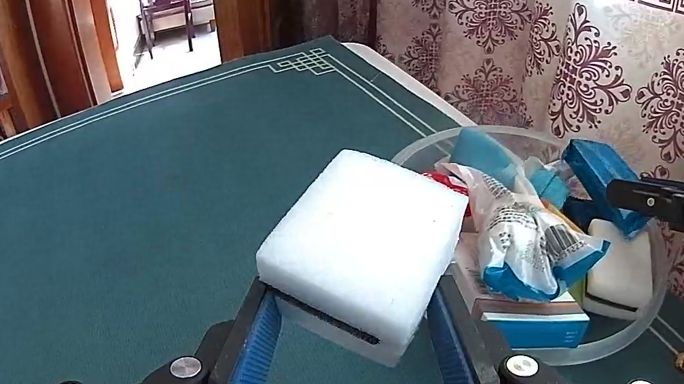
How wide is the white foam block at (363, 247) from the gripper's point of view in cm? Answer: 4.5 centimeters
